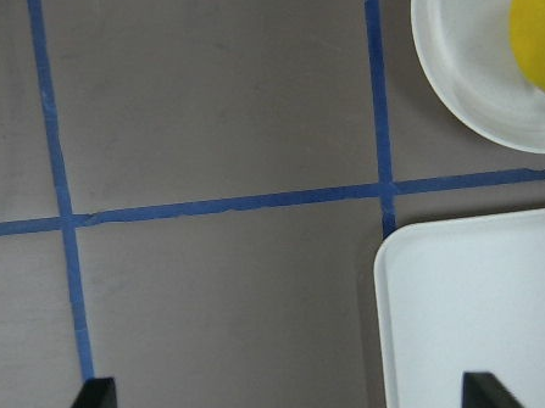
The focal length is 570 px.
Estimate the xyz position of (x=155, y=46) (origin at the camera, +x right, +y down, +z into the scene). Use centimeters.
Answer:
(-8.4, -11.3, 39.8)

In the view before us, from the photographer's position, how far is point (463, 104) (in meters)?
0.399

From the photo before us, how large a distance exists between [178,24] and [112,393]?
1.016ft

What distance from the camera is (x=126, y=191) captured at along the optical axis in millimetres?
416

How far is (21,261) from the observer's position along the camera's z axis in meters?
0.423

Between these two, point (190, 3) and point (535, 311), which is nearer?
point (190, 3)

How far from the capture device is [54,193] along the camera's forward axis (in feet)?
1.361

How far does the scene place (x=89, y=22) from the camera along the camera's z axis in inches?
15.53

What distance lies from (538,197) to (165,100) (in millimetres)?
281

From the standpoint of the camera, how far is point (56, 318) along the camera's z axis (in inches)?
16.98

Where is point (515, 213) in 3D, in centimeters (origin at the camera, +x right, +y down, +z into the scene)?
(17.6, 0.7, 42.1)

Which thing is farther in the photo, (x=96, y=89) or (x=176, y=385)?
(x=176, y=385)

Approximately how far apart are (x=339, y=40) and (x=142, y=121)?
0.502ft

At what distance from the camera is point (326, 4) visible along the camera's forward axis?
0.397m

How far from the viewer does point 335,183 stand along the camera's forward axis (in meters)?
0.419

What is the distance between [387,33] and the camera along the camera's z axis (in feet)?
1.317

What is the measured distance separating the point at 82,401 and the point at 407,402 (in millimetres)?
363

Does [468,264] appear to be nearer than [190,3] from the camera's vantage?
No

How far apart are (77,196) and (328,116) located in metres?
0.195

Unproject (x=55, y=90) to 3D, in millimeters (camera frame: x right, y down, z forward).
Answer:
(-157, -82, 402)

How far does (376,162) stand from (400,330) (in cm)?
12.9
